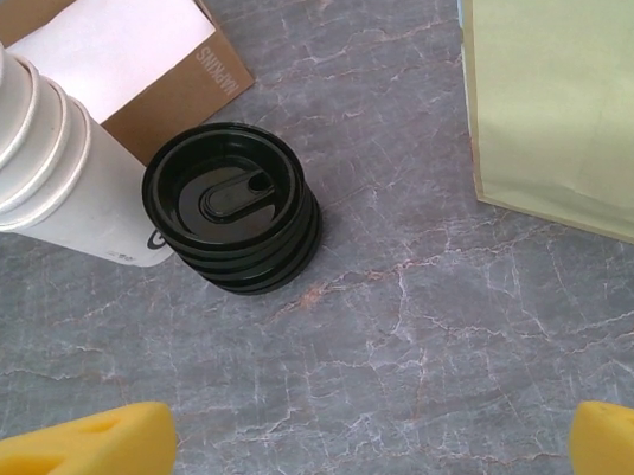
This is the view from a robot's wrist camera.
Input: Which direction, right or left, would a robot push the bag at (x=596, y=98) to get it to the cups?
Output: left
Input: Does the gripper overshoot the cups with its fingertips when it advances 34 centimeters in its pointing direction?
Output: yep
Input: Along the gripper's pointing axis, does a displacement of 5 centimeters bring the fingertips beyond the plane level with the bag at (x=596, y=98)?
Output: nope
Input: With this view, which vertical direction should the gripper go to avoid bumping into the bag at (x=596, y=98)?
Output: down
